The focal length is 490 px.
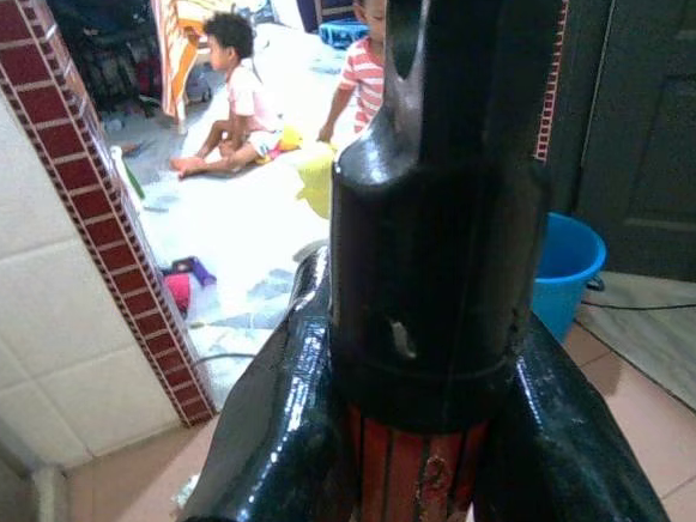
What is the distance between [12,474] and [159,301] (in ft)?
1.264

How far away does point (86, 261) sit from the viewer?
818 millimetres

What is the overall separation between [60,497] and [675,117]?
148.0 cm

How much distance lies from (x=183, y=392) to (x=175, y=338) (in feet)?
0.472

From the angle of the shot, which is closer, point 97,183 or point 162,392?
point 97,183

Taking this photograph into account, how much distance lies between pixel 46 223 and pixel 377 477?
84.2cm

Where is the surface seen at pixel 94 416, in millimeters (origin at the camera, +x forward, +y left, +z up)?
(988, 505, -309)

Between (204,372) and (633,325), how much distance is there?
40.32 inches

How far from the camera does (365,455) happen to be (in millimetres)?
65

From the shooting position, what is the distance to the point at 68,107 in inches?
26.93

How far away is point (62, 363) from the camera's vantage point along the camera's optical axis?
0.903 metres

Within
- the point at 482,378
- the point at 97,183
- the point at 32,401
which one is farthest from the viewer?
the point at 32,401

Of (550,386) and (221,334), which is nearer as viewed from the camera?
(550,386)

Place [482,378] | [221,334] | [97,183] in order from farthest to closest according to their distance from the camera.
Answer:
[221,334] > [97,183] > [482,378]

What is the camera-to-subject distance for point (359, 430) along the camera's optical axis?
64 mm

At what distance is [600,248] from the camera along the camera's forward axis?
3.342 ft

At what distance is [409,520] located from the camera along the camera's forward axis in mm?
69

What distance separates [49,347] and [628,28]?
4.173 ft

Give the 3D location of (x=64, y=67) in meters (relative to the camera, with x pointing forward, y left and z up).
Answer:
(0.683, 0.388, 0.265)

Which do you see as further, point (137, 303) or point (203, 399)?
point (203, 399)

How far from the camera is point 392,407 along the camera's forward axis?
0.059 meters

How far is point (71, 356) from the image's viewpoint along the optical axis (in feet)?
2.958

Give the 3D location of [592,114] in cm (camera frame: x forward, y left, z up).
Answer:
(109.9, -56.0, 33.7)
